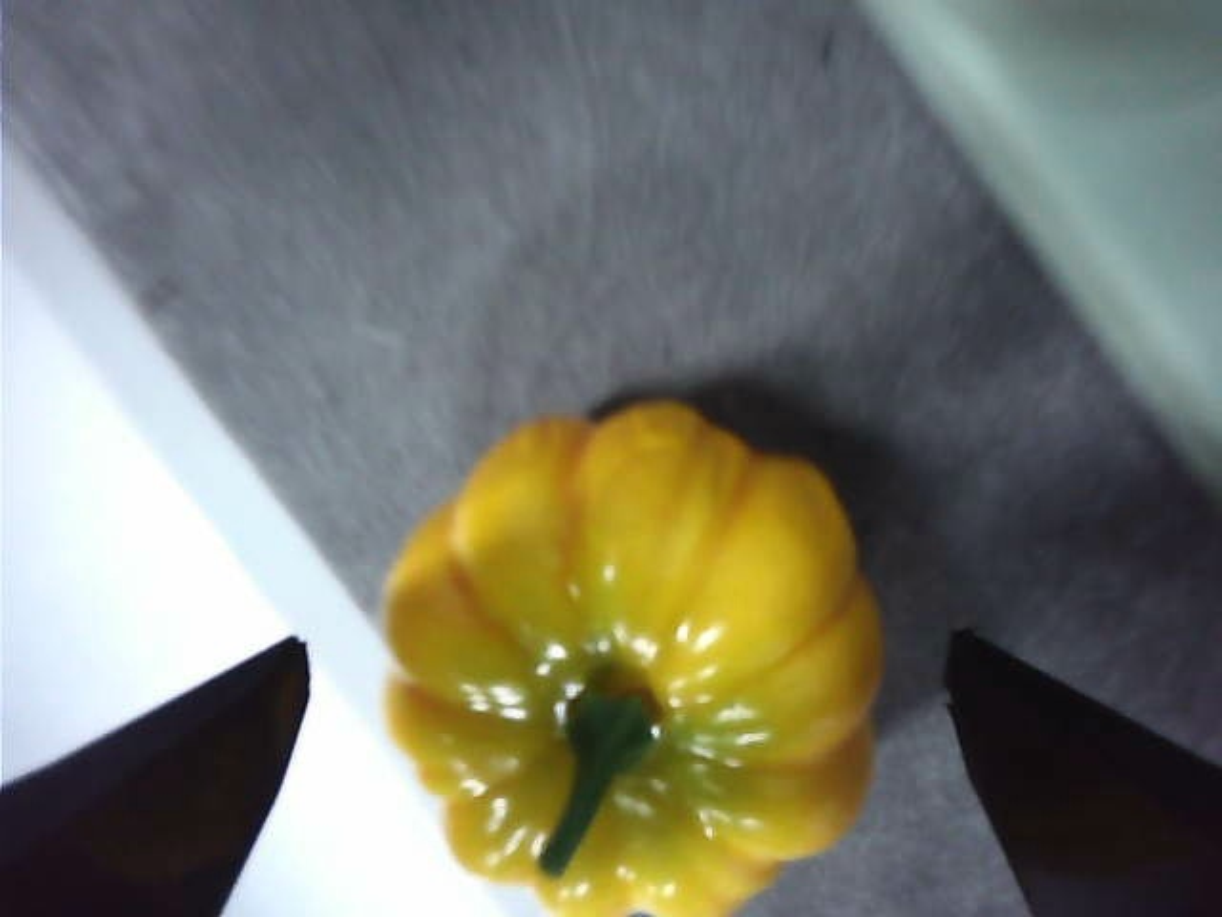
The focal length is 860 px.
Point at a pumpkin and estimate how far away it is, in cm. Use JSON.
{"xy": [642, 660], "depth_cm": 11.7}
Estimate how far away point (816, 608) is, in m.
0.118
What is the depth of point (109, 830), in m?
0.083
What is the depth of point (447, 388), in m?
0.173
